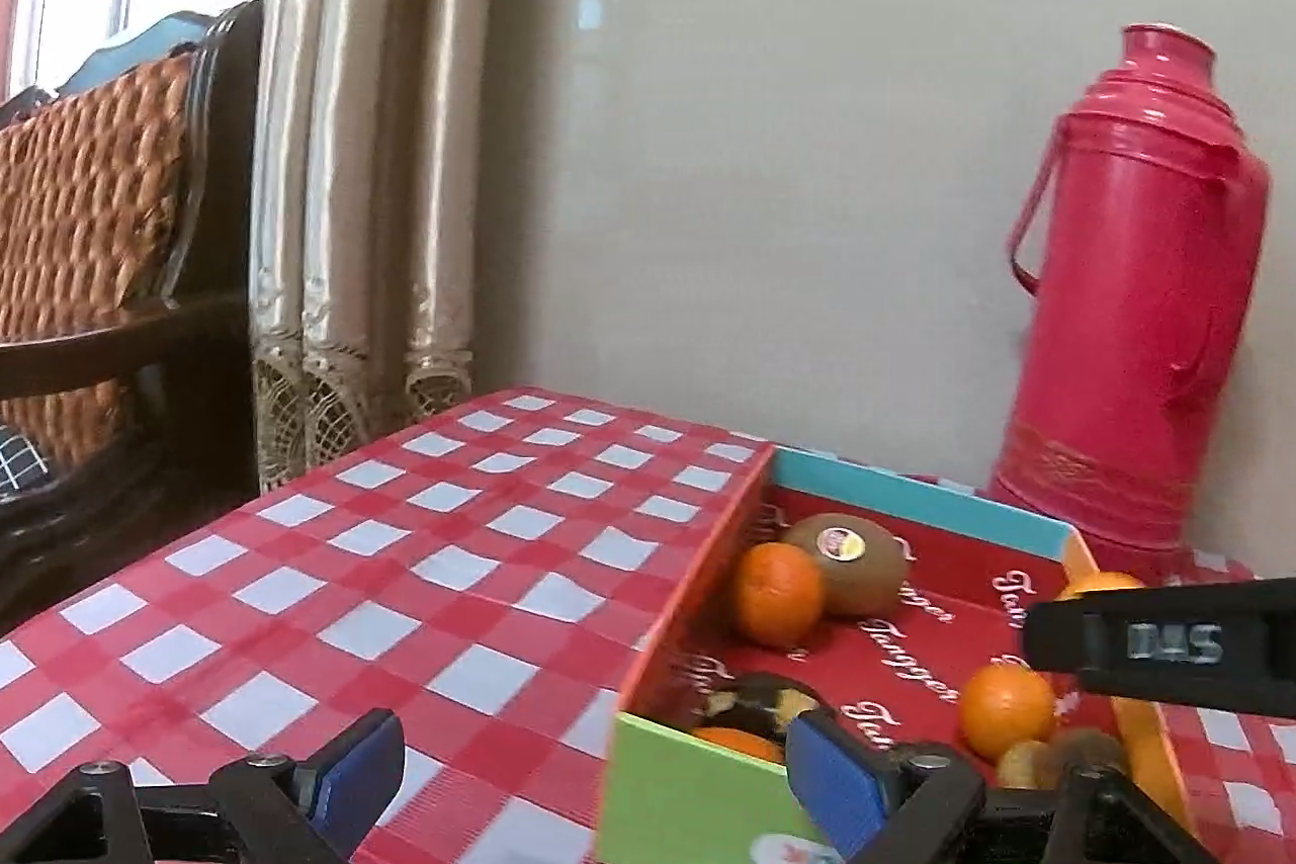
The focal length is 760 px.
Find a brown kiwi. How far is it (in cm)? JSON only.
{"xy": [859, 556], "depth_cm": 31.9}
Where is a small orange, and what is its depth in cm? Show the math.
Location: (775, 579)
Edges: (779, 542), (779, 649)
Size in the image = 649 - 542 = 107 px
True size ≈ 4.4 cm
Distance = focal length × true size / size in the image = 760 × 4.4 / 107 = 31.3 cm
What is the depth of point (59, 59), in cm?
101.8
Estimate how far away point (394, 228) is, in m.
0.598
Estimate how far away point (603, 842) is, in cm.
20.1
